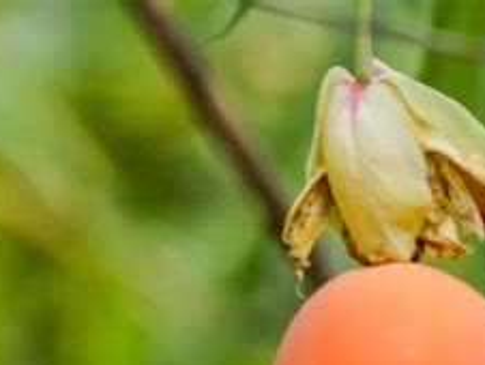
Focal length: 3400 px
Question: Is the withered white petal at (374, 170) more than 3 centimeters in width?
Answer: no

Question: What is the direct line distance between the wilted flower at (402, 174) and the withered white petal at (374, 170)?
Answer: Somewhere around 0.4 centimeters.

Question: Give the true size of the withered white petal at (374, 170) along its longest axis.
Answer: Around 2.8 centimeters long.

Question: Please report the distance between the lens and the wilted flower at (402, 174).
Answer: Approximately 51.6 centimeters.

